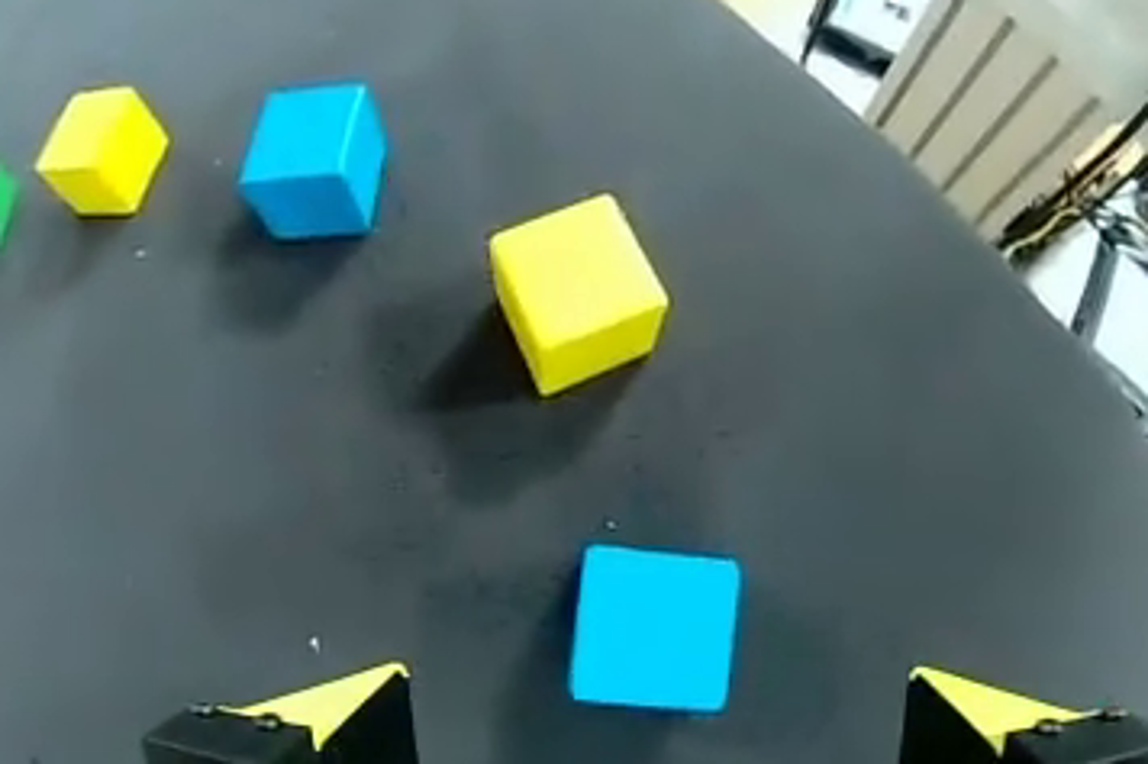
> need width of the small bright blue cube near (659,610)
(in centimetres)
3 cm
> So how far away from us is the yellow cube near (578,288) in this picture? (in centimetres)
14 cm
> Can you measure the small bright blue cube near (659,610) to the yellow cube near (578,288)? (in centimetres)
7 cm
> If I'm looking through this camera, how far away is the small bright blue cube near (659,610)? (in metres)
0.13 m
